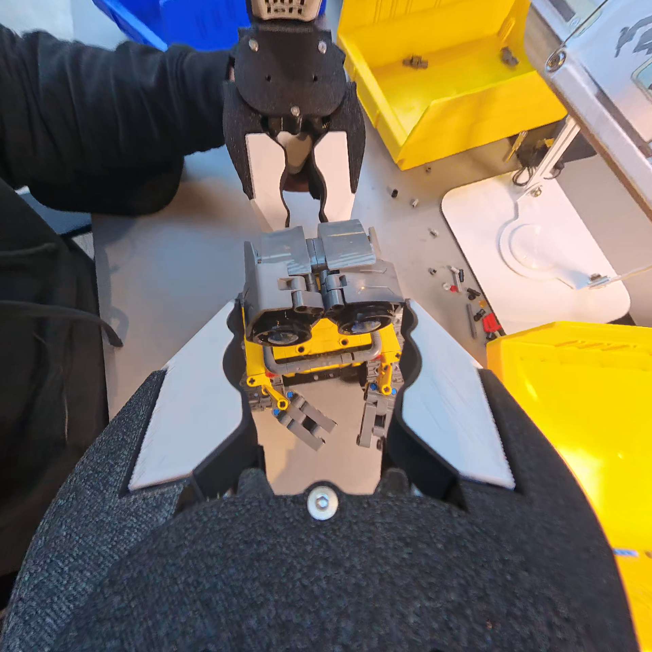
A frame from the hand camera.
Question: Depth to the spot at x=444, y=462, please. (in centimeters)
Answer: Approximately 6.2 cm.

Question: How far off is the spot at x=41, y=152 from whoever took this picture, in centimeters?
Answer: 28.9 cm.

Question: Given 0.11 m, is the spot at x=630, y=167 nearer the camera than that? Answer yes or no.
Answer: No.

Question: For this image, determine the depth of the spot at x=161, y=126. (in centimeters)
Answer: Maybe 27.3 cm.

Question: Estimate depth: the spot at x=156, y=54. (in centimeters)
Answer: I'd say 24.8 cm.

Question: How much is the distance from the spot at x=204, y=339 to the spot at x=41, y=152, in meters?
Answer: Around 0.369 m.

